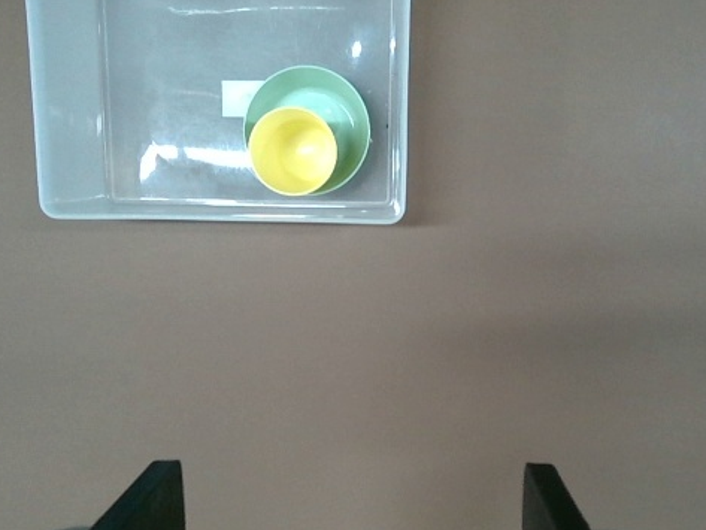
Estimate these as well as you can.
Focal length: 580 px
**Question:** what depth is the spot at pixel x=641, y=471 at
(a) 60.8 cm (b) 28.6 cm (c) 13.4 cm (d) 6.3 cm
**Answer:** a

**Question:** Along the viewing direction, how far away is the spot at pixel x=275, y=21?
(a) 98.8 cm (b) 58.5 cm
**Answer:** b

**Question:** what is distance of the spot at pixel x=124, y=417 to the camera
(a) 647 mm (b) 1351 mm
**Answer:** a

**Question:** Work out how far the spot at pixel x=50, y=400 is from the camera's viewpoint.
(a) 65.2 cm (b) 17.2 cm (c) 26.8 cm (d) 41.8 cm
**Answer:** a

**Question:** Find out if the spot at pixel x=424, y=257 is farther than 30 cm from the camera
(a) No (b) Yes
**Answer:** b

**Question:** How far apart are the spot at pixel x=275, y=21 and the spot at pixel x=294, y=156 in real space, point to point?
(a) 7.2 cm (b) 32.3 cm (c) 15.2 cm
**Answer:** c

